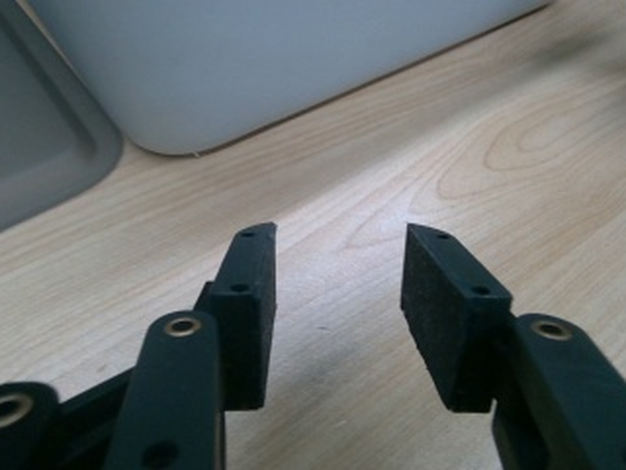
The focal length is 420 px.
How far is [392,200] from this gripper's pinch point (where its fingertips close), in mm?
63

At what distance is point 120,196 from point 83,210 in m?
0.014

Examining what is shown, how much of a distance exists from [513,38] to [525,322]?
0.235 m

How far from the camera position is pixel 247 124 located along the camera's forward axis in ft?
0.574

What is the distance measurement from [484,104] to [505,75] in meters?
0.032

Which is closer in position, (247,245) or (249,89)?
(247,245)

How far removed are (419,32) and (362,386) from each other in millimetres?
167

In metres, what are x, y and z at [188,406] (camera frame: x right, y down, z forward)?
(-0.015, 0.021, 0.052)

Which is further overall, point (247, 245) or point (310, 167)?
point (310, 167)

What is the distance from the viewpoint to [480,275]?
0.078 meters

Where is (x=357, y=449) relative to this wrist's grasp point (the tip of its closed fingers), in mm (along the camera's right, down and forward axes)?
(5, 51, 1)

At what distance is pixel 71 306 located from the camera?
0.131 metres

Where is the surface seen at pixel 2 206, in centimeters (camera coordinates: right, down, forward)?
(-11.4, -1.0, 15.1)

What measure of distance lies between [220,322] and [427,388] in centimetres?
7.8

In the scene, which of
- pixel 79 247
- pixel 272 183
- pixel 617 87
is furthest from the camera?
pixel 617 87

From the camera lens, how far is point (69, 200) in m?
0.156

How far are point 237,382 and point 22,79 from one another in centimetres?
19.7

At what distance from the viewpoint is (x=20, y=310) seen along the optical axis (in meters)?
0.129

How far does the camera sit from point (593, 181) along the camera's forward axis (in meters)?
0.181

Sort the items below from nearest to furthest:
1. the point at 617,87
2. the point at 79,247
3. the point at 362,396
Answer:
the point at 362,396
the point at 79,247
the point at 617,87

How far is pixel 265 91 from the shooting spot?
16.8cm

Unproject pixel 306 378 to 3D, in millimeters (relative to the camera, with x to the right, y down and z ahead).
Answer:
(-2, 42, 124)

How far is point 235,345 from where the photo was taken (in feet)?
0.242

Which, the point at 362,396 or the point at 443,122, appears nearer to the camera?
the point at 362,396

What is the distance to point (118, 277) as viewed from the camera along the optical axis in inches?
5.46

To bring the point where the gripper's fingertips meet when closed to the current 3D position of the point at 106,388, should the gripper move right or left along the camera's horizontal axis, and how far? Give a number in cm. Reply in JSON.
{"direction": "left", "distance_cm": 3.8}

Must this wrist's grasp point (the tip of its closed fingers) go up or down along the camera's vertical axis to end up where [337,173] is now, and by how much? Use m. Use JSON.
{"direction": "up", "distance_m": 0.032}
